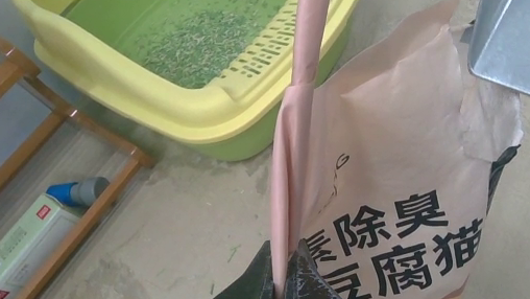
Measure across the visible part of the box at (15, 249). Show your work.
True span ≈ 4.4 cm
Endpoints: (2, 238), (37, 269)
Span in pixels = √((37 − 2)² + (269 − 238)²) = 47 px
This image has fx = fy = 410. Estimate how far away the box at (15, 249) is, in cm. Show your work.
Depth = focal length × true span / span in pixels = 410 × 4.4 / 47 = 38.4 cm
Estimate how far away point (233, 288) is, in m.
0.098
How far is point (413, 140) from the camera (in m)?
0.166
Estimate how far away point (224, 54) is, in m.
0.521
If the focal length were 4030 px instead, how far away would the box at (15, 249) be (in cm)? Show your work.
Depth = focal length × true span / span in pixels = 4030 × 4.4 / 47 = 377.3 cm
